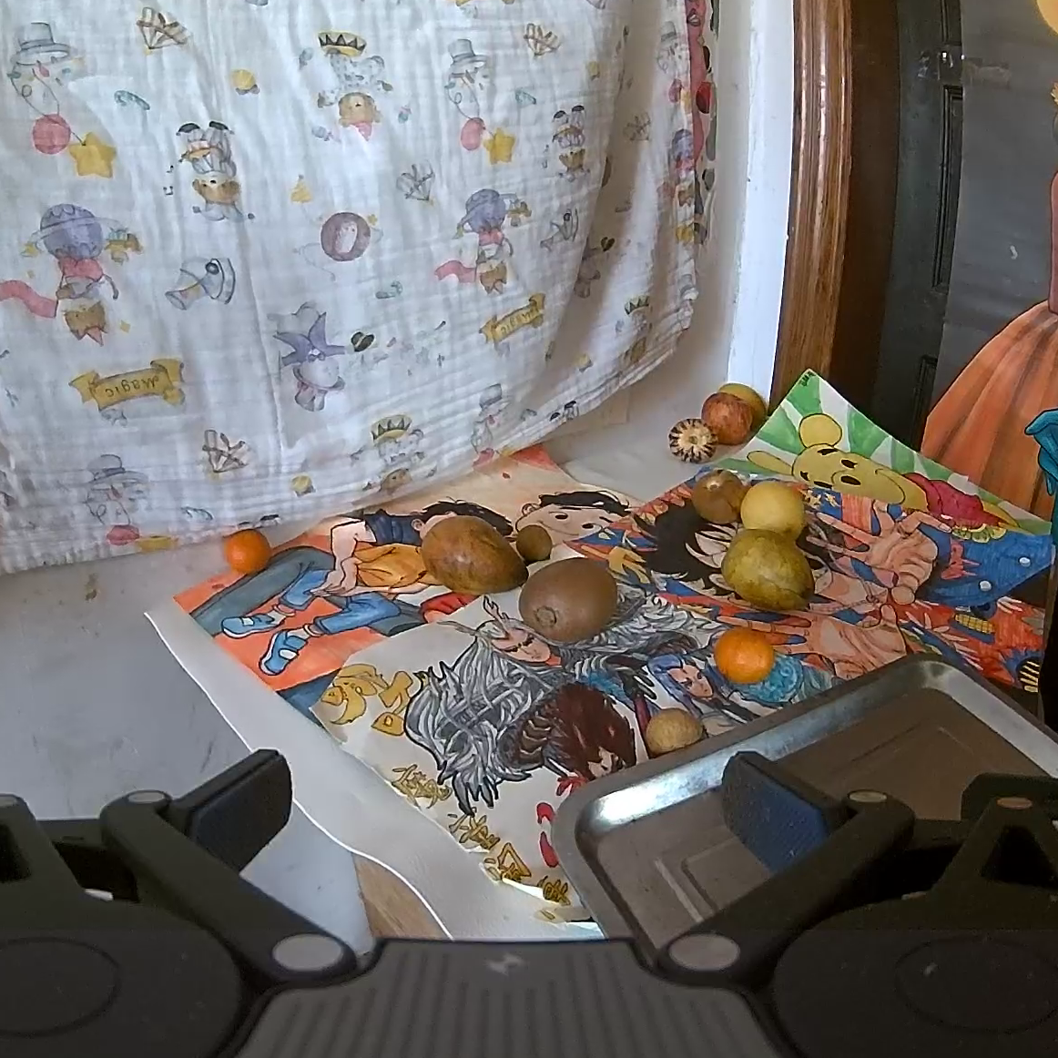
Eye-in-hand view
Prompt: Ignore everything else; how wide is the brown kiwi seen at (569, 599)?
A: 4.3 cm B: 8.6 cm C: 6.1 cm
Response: C

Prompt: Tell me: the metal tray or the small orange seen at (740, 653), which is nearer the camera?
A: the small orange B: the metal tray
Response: B

